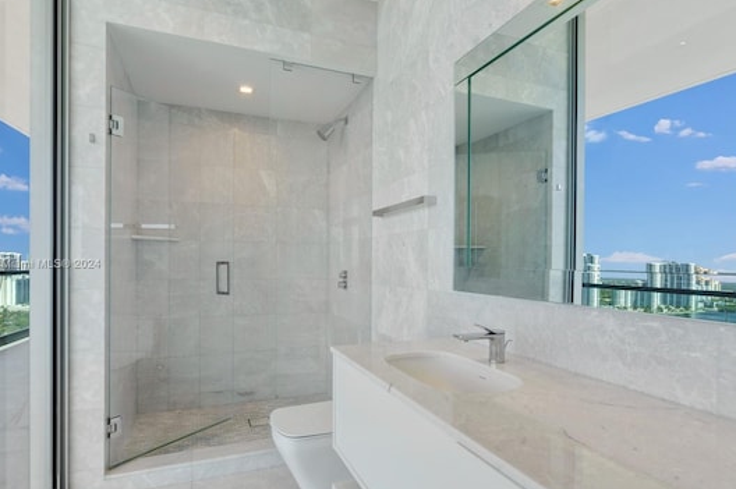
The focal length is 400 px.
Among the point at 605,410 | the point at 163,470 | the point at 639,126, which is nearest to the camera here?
the point at 605,410

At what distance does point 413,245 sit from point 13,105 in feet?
5.63

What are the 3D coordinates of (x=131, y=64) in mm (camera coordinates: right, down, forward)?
(-1355, -1026, 2370)

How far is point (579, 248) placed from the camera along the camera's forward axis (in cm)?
118

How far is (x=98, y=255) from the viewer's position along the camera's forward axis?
1958 mm

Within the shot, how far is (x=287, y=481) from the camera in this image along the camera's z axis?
204 centimetres

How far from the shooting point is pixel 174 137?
261cm

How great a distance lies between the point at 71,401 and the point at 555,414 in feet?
7.01

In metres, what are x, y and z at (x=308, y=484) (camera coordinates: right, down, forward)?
(-0.27, 1.08, 1.76)

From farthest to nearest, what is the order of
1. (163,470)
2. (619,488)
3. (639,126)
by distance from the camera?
(163,470)
(639,126)
(619,488)

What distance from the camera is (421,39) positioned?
81.8 inches

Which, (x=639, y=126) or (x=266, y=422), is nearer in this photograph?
(x=639, y=126)

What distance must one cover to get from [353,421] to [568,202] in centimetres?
96

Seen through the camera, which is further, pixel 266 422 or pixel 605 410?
pixel 266 422

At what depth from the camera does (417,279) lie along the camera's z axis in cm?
202

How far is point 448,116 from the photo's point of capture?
184 cm

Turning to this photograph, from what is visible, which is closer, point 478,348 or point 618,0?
point 618,0

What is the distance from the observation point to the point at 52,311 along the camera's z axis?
1.83 m

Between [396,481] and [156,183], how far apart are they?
7.53 ft

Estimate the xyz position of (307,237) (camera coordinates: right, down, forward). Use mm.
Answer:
(-409, -41, 2737)

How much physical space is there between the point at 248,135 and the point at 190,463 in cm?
198

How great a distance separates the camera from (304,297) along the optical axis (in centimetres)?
275

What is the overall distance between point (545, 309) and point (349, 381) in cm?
68
